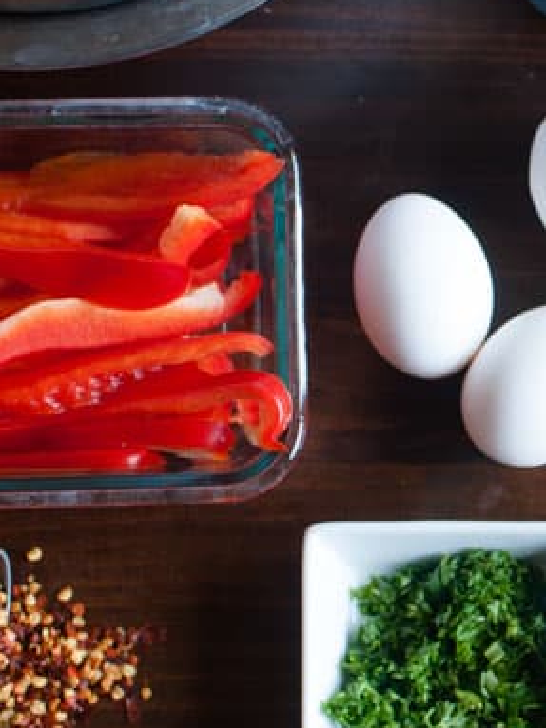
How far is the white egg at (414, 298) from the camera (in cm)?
94.2
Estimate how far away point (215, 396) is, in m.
0.951
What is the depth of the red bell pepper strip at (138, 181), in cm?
95.2
